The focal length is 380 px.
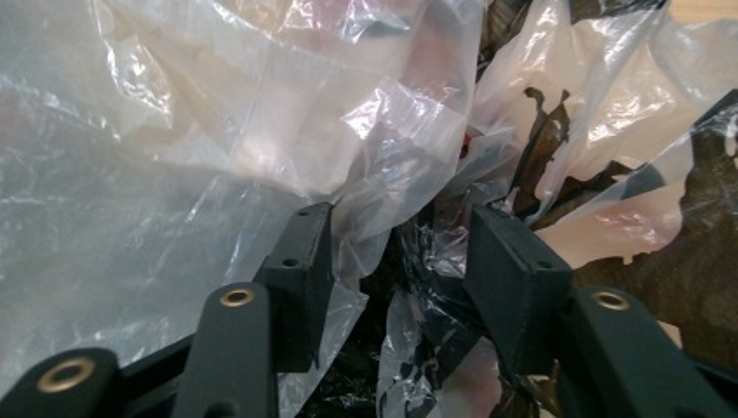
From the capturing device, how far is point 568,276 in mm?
71

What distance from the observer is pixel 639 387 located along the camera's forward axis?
50mm

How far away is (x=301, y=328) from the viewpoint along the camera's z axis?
7.7cm

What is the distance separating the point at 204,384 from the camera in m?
0.051

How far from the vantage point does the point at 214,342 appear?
0.058 metres

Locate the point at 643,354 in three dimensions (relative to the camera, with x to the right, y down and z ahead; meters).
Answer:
(0.040, 0.021, 0.055)

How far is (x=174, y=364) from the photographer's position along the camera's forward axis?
68 millimetres

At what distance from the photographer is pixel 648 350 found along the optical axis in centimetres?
5.6

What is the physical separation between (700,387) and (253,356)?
6.1 centimetres

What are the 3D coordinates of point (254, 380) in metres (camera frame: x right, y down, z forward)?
(-0.016, 0.024, 0.052)

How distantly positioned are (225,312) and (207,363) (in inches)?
0.47

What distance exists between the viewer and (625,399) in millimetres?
49

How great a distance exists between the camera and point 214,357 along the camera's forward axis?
55 millimetres

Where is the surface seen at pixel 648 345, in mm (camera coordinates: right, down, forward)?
(42, 21, 57)

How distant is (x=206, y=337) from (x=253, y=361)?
10 mm

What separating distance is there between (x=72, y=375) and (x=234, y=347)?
0.91 inches
